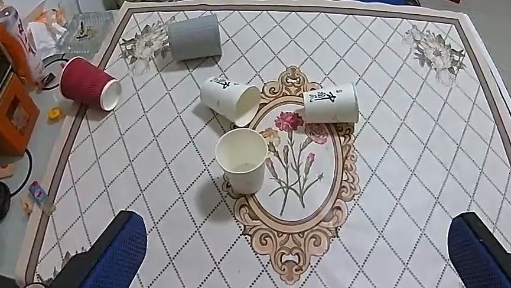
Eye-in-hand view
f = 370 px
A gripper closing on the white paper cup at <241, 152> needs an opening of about 7.4cm.
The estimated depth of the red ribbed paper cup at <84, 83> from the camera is 60.6cm.
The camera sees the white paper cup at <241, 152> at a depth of 52.9cm.
